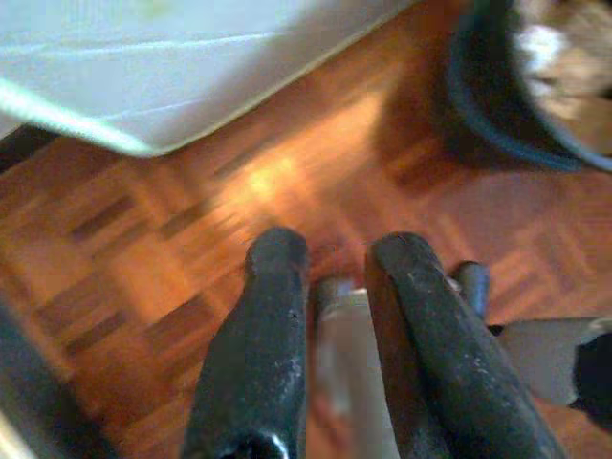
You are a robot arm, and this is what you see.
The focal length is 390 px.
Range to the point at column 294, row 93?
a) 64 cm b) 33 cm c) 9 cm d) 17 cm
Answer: a) 64 cm
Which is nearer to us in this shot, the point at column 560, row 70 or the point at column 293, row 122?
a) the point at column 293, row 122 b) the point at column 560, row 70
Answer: b) the point at column 560, row 70
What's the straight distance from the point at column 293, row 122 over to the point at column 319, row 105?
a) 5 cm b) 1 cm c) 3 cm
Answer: a) 5 cm
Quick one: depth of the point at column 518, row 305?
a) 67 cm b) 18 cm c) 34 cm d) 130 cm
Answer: a) 67 cm
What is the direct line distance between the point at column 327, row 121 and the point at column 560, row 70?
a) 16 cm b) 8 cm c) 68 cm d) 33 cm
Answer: d) 33 cm
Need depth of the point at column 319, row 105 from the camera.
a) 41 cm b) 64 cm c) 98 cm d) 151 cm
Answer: b) 64 cm
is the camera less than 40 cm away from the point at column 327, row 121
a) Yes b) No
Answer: b) No
